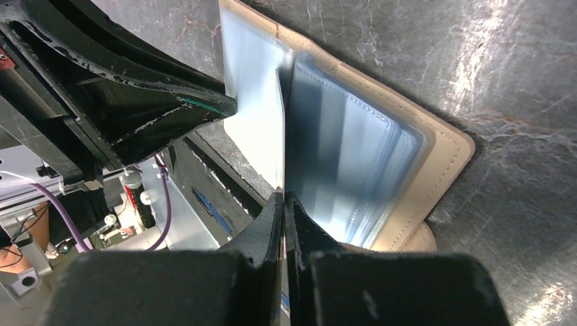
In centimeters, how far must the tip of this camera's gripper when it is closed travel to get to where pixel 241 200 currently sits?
13.2

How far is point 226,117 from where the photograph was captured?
0.202 meters

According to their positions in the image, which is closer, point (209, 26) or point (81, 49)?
point (81, 49)

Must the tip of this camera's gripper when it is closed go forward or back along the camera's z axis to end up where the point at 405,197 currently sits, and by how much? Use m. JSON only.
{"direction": "back", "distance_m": 0.033}

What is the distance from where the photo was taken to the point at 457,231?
107 mm

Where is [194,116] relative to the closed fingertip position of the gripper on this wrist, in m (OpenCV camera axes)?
(-0.059, -0.048, 0.039)

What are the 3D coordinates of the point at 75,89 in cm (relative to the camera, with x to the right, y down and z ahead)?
(-10.0, -3.5, 13.8)

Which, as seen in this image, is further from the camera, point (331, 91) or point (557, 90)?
point (331, 91)

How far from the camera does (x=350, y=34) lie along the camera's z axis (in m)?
0.115

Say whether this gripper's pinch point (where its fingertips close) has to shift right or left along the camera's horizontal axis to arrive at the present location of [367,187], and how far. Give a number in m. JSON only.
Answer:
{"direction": "right", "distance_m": 0.037}

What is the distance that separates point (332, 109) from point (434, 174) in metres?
0.051

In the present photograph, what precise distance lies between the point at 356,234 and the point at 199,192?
266 mm

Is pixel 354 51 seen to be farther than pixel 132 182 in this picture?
No

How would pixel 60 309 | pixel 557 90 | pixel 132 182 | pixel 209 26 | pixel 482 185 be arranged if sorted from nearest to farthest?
pixel 60 309
pixel 557 90
pixel 482 185
pixel 209 26
pixel 132 182

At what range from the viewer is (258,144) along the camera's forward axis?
202 millimetres

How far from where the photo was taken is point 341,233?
0.517 feet

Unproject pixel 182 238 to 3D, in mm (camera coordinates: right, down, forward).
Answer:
(-219, 156, 611)

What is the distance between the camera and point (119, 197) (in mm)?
1342

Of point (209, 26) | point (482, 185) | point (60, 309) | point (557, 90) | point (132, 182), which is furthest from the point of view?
point (132, 182)

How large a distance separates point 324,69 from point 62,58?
11.4 cm

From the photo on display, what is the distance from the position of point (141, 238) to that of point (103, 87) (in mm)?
873

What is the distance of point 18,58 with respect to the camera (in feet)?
0.364

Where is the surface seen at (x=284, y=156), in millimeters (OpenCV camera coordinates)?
(-2, -5, 174)

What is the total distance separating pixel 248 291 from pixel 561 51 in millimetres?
88

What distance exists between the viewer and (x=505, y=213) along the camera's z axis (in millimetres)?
92

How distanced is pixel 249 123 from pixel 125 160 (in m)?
0.080

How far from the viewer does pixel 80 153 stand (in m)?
0.157
